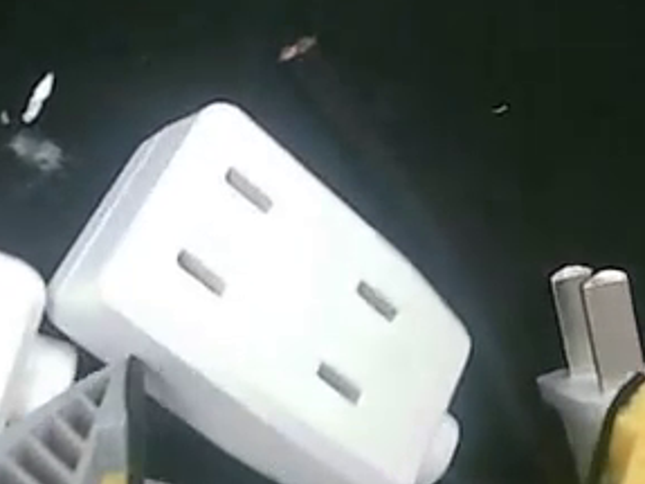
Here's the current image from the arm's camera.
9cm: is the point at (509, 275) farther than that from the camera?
yep
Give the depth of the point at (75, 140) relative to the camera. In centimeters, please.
12.8cm
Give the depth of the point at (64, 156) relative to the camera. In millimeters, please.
127mm
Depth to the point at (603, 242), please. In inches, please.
6.2in
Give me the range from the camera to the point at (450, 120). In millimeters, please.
147mm
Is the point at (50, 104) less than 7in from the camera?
yep
